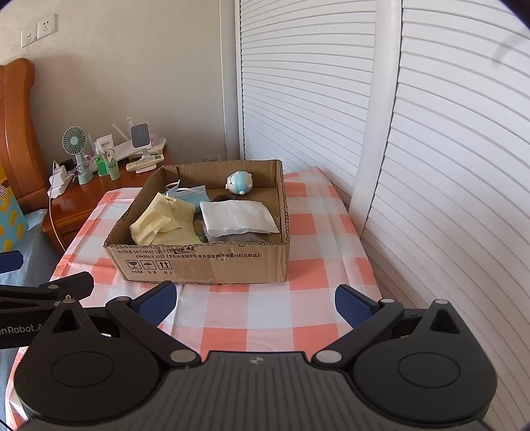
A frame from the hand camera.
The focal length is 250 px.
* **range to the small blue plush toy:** 0.460 m.
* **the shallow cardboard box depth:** 0.304 m.
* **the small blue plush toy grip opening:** 0.051 m.
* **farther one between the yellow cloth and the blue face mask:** The blue face mask.
